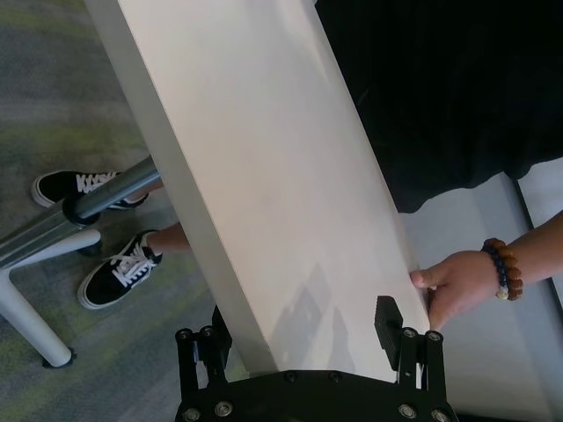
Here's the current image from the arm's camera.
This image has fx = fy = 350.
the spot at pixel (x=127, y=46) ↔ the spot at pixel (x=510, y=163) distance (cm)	53
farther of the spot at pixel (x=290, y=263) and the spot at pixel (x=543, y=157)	spot at pixel (x=543, y=157)
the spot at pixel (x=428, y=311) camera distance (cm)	45
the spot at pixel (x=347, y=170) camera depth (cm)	33
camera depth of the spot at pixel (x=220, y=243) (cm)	13
